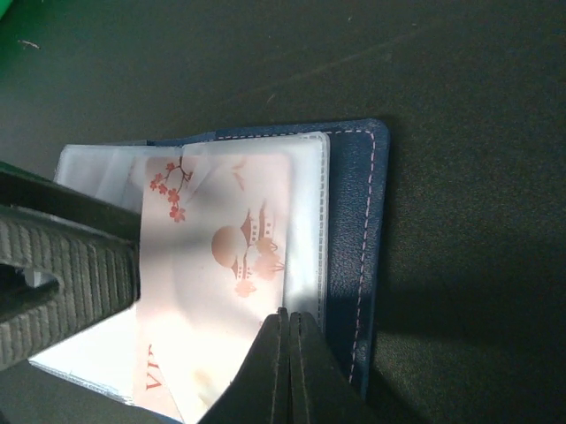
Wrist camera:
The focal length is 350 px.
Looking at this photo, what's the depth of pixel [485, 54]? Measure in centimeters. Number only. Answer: 8.7
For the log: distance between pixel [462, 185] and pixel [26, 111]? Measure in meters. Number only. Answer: 0.263
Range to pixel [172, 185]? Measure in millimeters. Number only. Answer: 116
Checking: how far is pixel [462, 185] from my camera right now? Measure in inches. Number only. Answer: 3.4
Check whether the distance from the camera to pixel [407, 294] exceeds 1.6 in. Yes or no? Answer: yes
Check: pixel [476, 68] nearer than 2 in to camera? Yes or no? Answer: no
